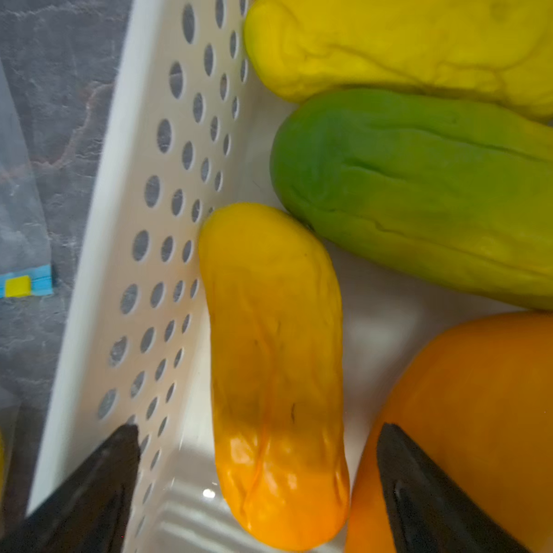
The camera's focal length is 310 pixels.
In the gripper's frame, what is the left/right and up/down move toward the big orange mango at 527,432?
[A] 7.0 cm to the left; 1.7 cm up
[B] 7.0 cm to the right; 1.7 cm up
B
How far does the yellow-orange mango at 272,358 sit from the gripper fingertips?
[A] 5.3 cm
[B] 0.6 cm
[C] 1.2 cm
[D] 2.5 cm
D
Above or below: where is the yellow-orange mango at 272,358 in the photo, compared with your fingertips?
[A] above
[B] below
A
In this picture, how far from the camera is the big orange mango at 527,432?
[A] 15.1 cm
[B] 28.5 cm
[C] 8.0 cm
C
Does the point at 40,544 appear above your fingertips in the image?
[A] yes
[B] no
B
